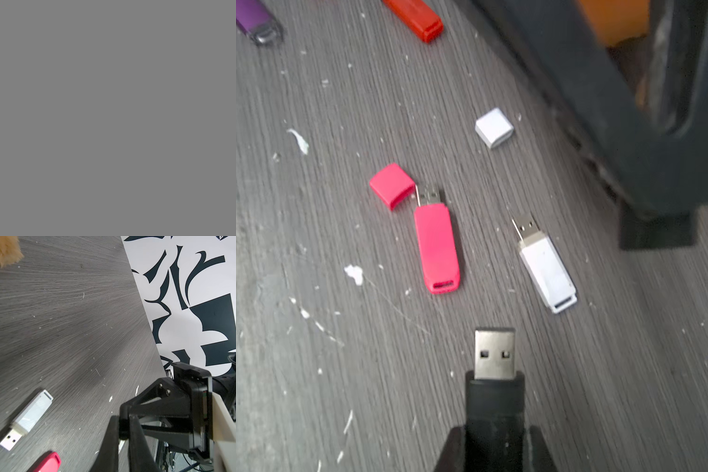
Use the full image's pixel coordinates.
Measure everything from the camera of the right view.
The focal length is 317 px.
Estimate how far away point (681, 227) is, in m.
0.07
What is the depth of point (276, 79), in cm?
17.9
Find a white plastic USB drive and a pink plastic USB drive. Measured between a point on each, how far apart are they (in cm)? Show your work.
White plastic USB drive: pixel (544, 265), depth ≈ 17.2 cm
Pink plastic USB drive: pixel (437, 245), depth ≈ 16.3 cm
Gap in the image plane ≈ 5.7 cm
Depth gap = 17.2 - 16.3 = 0.9 cm
Total distance = sqrt(gap in the image plane^2 + depth gap^2) = sqrt(5.7^2 + 0.9^2) = 5.8 cm
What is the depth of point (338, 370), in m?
0.15
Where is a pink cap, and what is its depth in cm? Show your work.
Location: (391, 185)
Edge pixels: (378, 197), (406, 172)
Span in pixels = sqrt((406 - 378)^2 + (197 - 172)^2) = 38 px
Physical span ≈ 1.9 cm
Distance = focal length * physical span / span in pixels = 317 * 1.9 / 38 = 15.8 cm
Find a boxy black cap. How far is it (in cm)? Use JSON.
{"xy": [656, 231], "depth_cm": 6.7}
